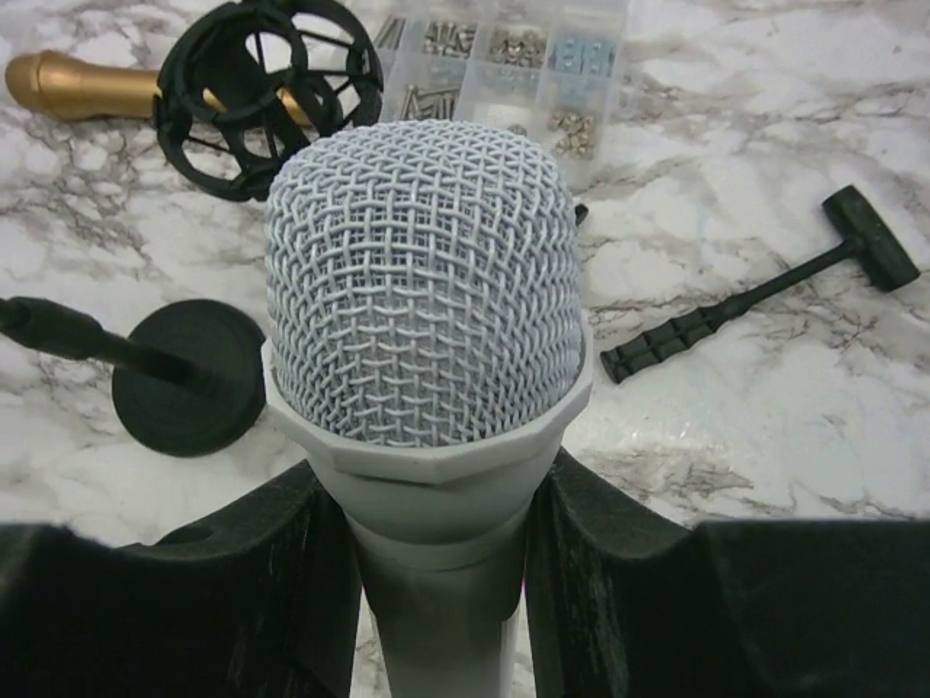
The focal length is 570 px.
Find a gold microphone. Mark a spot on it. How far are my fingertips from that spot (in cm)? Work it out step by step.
Where the fingertips would meet: pixel (445, 427), depth: about 14.9 cm
Gold microphone: pixel (55, 86), depth: about 41.5 cm
Ahead = object depth - fingertip depth = 41.5 - 14.9 = 26.6 cm
Right of the fingertips: about -29.8 cm
Down from the fingertips: about -21.5 cm
Straight-line distance = sqrt(ahead^2 + right^2 + down^2) = sqrt(26.6^2 + (-29.8)^2 + (-21.5)^2) = 45.4 cm
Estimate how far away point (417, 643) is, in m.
0.097
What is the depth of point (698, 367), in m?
0.368
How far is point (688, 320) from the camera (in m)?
0.363
